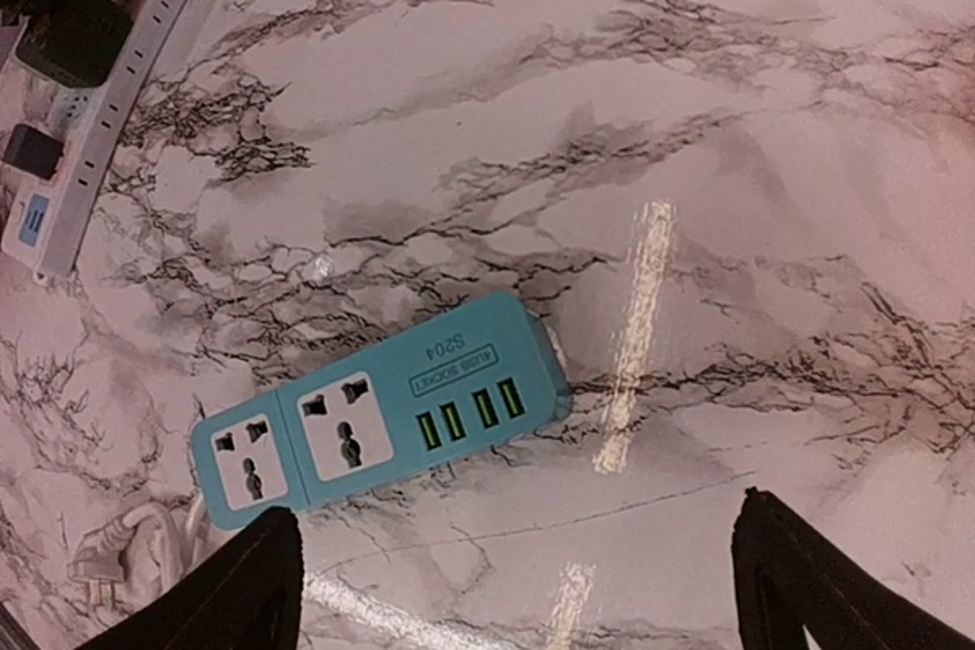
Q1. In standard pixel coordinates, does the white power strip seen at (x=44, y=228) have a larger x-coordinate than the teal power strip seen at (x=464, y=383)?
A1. no

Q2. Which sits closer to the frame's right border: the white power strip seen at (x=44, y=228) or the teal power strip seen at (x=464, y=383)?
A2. the teal power strip

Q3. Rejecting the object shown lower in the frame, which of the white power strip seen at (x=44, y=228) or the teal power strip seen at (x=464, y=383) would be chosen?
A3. the white power strip

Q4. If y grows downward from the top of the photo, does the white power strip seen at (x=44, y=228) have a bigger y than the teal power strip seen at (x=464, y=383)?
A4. no

